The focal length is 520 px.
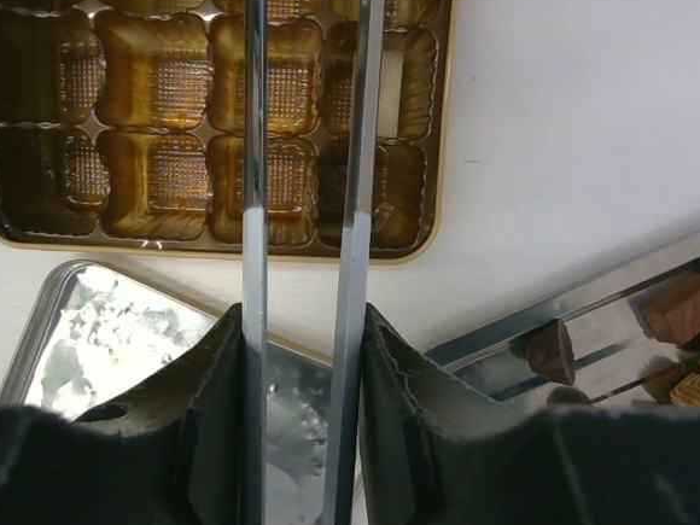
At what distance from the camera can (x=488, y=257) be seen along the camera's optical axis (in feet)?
0.87

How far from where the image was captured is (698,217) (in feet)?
0.89

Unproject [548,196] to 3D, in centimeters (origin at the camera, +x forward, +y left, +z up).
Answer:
(26.2, -9.6, 3.3)

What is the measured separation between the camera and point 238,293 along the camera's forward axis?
258mm

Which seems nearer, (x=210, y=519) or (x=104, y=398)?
(x=210, y=519)

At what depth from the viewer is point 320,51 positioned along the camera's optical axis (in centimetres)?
23.0

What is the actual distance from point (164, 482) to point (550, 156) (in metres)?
0.24

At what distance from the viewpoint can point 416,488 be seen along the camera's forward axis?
7.2cm

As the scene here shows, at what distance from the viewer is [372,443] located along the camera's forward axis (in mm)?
120

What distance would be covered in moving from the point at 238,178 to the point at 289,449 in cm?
14.3

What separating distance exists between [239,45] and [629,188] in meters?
0.20

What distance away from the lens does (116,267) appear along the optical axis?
0.819 feet

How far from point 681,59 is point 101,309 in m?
0.30

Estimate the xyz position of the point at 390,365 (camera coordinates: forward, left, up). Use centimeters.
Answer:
(9.9, -0.7, -1.9)

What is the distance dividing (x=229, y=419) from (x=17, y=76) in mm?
173

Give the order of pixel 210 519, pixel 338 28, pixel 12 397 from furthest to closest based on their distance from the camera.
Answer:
pixel 12 397, pixel 338 28, pixel 210 519

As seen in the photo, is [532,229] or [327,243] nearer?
[327,243]

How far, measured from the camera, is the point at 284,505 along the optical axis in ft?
0.91

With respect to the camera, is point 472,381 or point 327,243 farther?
point 472,381

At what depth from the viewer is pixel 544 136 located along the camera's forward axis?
25.7cm

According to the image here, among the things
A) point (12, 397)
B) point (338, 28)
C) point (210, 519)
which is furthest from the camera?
point (12, 397)

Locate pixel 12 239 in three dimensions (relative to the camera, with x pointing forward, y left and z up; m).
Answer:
(0.193, 0.132, 0.009)

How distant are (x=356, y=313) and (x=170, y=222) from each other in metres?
0.12
